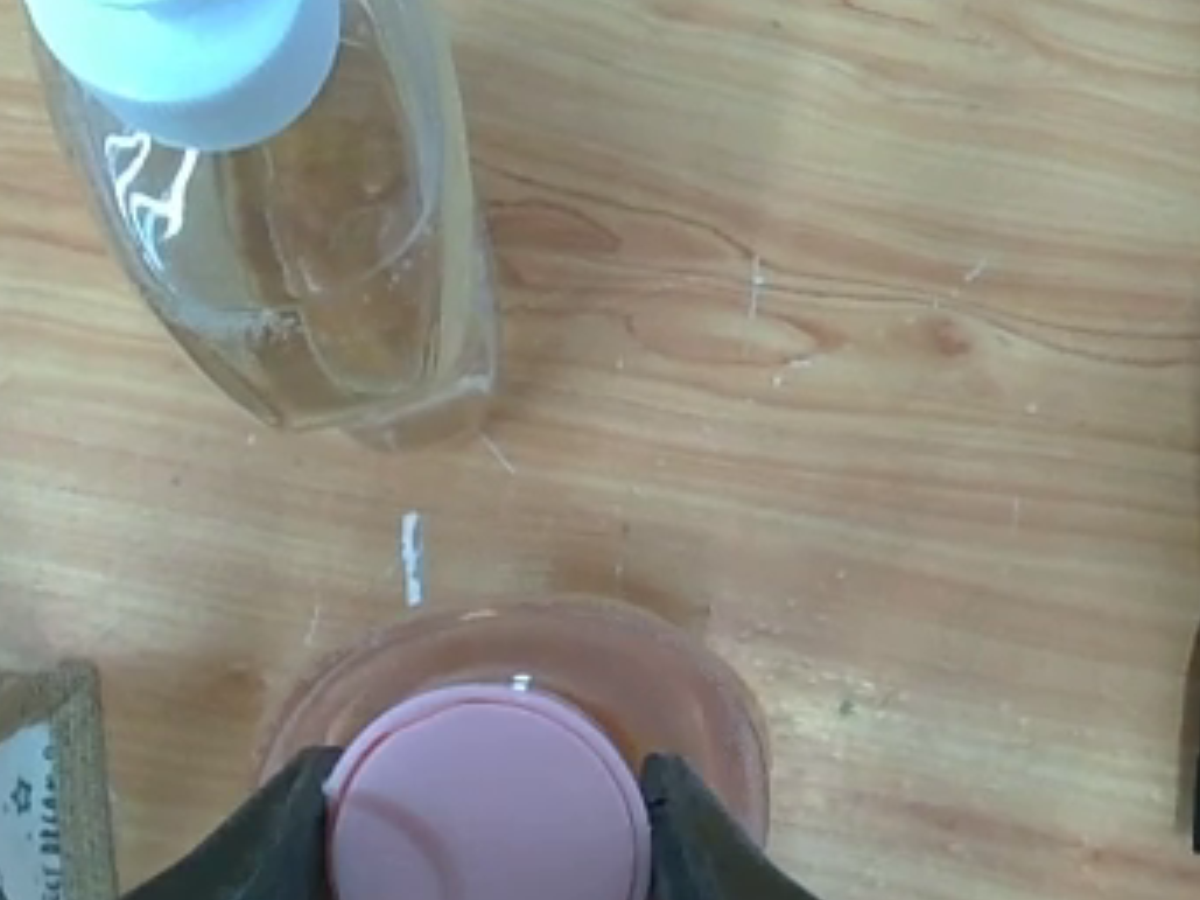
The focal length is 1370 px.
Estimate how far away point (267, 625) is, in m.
0.32
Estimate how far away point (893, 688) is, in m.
0.32
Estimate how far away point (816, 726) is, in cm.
32.4
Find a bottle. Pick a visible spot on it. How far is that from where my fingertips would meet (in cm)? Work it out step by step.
Where the fingertips would meet: pixel (494, 790), depth ~ 14.9 cm
Bottle: pixel (239, 43), depth ~ 13.8 cm
Forward = object depth - fingertip depth = 13.8 - 14.9 = -1.1 cm
Right of the fingertips ~ -2.6 cm
Down from the fingertips ~ -7.7 cm
Total distance = sqrt(forward**2 + right**2 + down**2) = sqrt((-1.1)**2 + (-2.6)**2 + (-7.7)**2) = 8.2 cm
